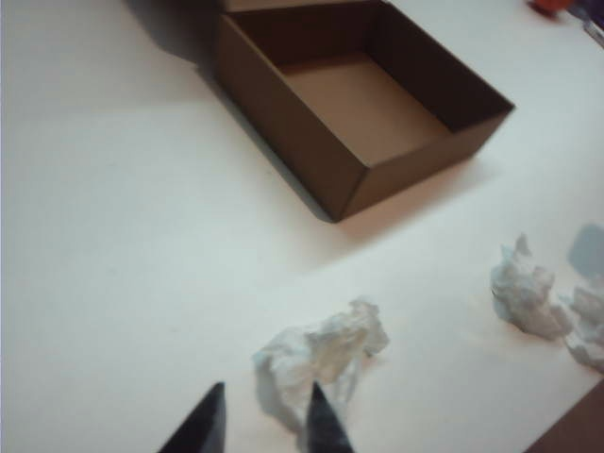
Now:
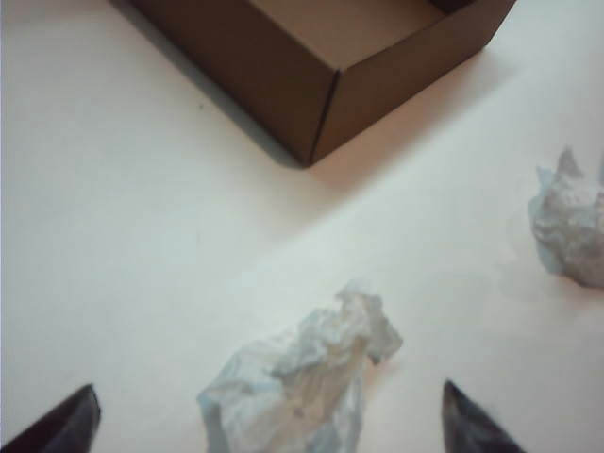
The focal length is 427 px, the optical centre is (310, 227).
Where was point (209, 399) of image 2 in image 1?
[263, 355]
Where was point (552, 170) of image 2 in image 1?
[511, 248]
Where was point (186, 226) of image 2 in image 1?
[254, 249]
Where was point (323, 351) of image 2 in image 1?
[339, 329]
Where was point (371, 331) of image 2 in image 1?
[369, 327]
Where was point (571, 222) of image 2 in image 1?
[517, 284]
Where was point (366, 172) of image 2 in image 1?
[377, 231]
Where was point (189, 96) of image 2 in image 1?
[262, 164]
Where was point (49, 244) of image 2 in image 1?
[171, 248]
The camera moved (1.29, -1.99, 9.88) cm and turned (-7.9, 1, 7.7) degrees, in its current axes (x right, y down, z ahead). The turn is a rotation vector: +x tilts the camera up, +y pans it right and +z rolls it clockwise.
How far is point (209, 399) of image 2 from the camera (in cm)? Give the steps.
Same point in image 1: (263, 355)
Lens distortion: small
Without the rotation = (263, 355) rotated by (7.9, -1, -7.7) degrees = (270, 299)
Parallax in y = 299 - 399 = -100 px
Pixels from centre = 299 - 227 = 72 px
Depth = (focal length * move down - pixels from centre * move ahead) / parallax = (427 * (-1.99) - 72 * 9.88) / (-100) = (-849.73 - 711.36) / (-100) = -1561.09 / (-100) = 15.6 cm
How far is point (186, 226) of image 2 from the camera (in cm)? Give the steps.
Same point in image 1: (254, 249)
Lens distortion: small
Without the rotation = (254, 249) rotated by (7.9, -1, -7.7) degrees = (246, 198)
Parallax in x = 246 - 186 = 60 px
Pixels from centre = 246 - 310 = -64 px
Depth = (focal length * move right - pixels from centre * move ahead) / parallax = (427 * 1.29 - (-64) * 9.88) / 60 = (550.83 - (-632.32)) / 60 = 1183.15 / 60 = 19.7 cm
